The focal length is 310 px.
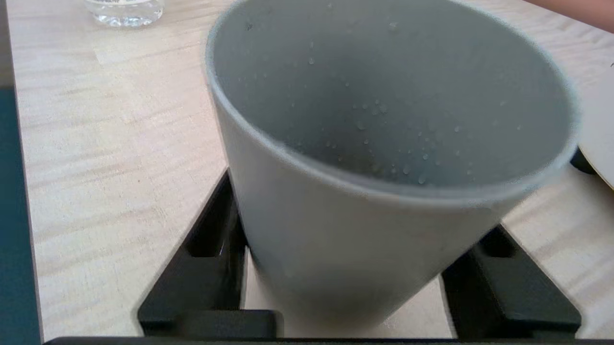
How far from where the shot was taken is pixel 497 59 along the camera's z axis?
0.081 metres

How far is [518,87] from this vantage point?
0.248ft

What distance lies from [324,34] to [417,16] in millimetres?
28

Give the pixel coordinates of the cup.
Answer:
(383, 239)

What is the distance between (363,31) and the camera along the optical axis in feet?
0.320

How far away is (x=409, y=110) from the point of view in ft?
0.340

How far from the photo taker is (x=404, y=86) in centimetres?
10.3

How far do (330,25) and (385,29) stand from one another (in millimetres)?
18

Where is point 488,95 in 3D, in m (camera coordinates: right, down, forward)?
(0.049, -0.022, 0.084)

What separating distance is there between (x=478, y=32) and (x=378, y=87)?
0.108 ft

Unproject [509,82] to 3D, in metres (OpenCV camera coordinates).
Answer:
(0.051, -0.024, 0.078)

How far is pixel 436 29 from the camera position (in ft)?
0.297

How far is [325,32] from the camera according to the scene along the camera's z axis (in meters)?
0.094

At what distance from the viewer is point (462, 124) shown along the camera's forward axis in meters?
0.091
